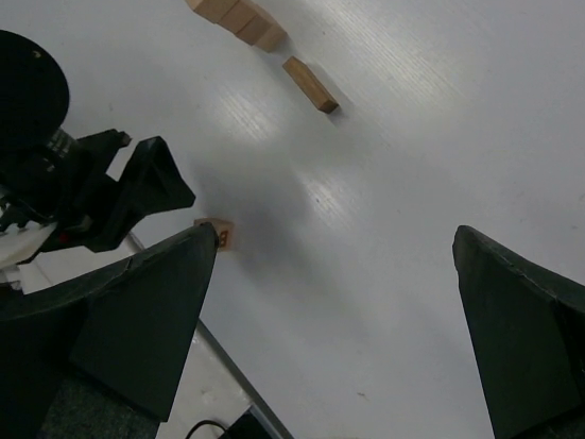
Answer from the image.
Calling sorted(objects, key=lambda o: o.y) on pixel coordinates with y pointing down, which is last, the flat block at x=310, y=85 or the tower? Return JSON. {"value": "the flat block"}
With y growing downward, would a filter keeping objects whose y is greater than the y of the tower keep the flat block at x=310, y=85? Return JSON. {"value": "yes"}
